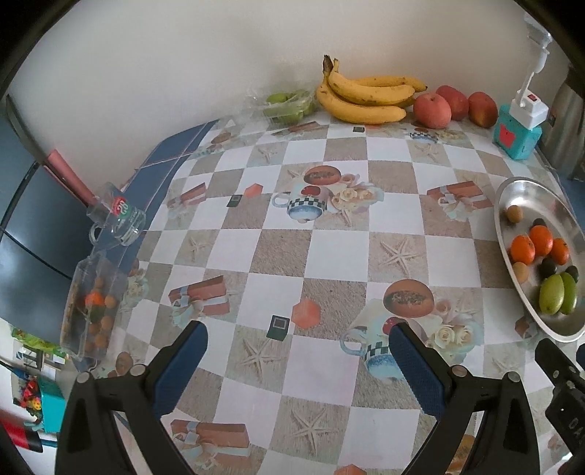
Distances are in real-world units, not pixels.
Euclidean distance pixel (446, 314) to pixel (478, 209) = 15.5 cm
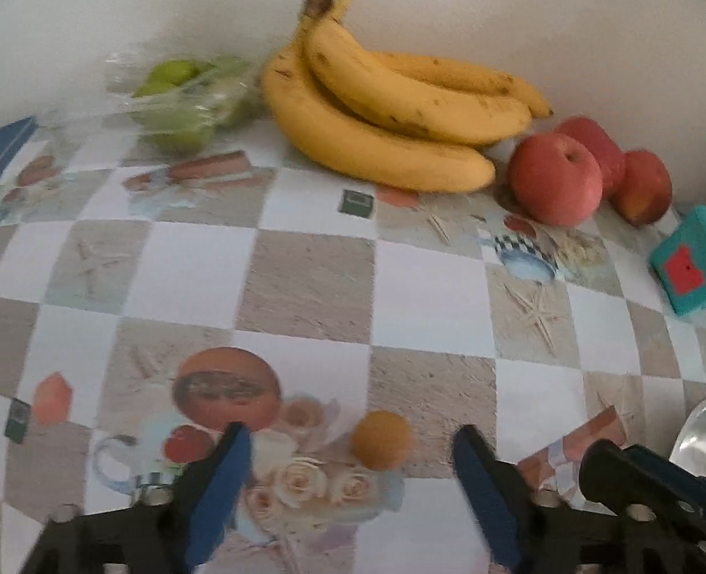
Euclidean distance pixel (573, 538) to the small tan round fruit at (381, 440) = 8.7 cm
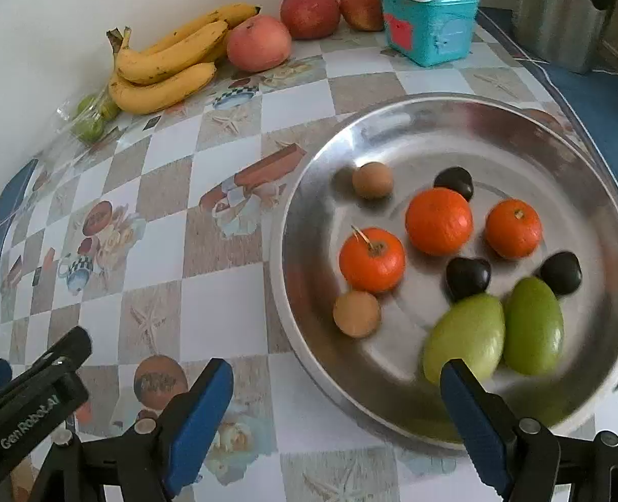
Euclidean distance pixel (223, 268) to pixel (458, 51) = 31.0 cm
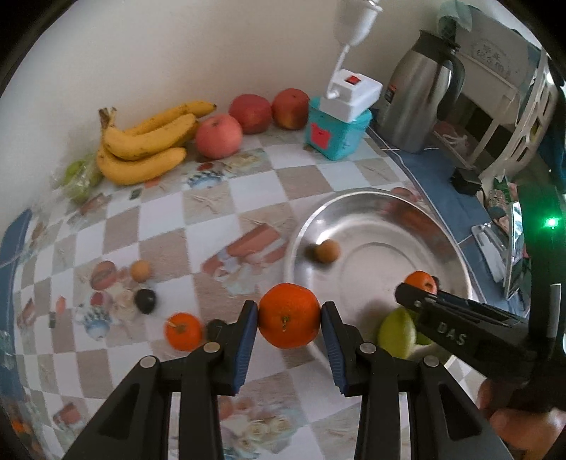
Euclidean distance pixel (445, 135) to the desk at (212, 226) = 62.3 cm
